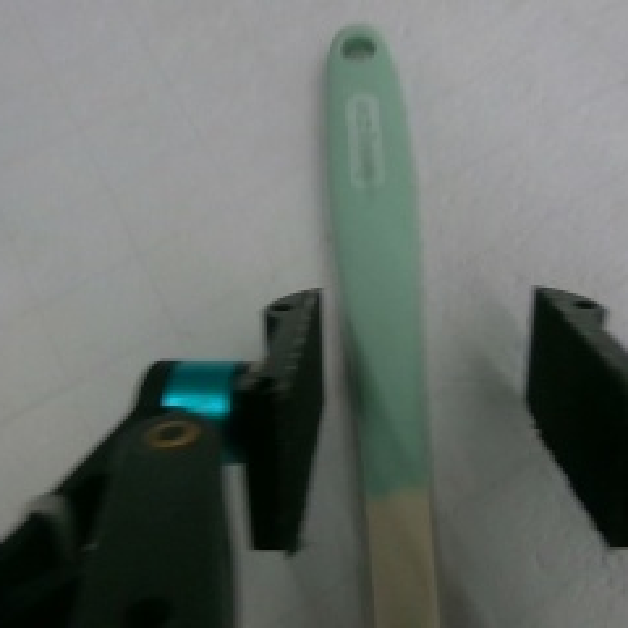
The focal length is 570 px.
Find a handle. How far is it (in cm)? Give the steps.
Location: (383, 262)
Opposite edges: (345, 331), (423, 324)
Size in pixels = sqrt((423 - 345)^2 + (331 - 324)^2) = 78 px
Physical size: about 1.6 cm
Distance from the camera = focal length * physical size / size in pixels = 570 * 1.6 / 78 = 11.7 cm
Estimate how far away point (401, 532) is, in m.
0.10
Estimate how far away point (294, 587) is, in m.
0.10
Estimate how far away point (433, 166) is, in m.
0.13
